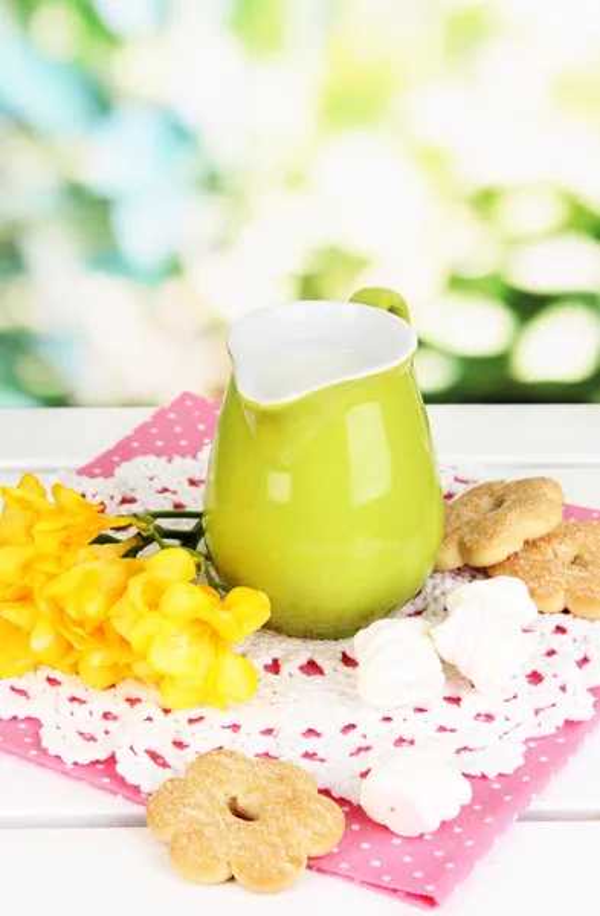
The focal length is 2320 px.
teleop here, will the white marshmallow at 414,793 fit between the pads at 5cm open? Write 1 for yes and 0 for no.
1

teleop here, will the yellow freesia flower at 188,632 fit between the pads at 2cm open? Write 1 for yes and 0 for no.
0

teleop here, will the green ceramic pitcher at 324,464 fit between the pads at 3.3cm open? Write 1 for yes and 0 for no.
0

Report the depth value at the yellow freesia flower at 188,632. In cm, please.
80.9cm

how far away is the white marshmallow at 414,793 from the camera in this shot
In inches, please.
29.4in

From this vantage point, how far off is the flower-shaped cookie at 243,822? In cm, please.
74.7cm

